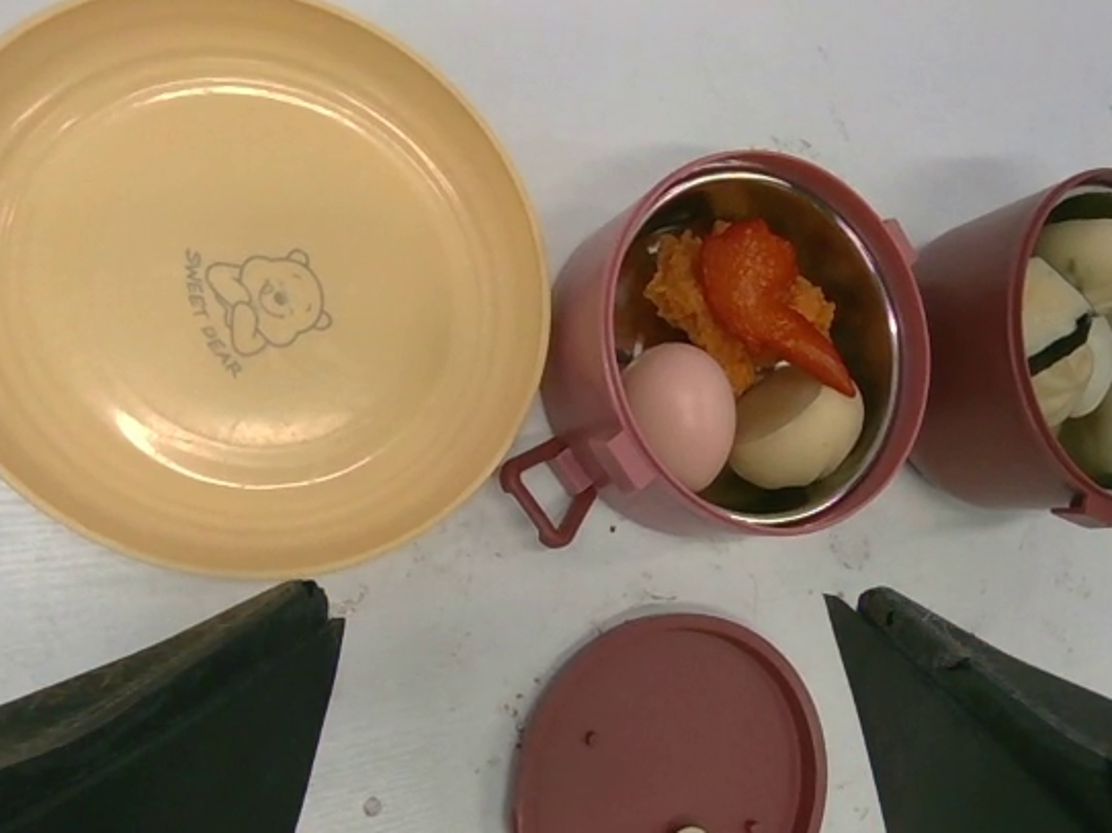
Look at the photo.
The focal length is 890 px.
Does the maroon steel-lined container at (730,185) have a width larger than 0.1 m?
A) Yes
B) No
A
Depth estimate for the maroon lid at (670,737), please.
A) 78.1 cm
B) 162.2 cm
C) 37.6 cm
C
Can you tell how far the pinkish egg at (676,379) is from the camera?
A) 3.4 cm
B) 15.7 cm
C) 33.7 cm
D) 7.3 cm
C
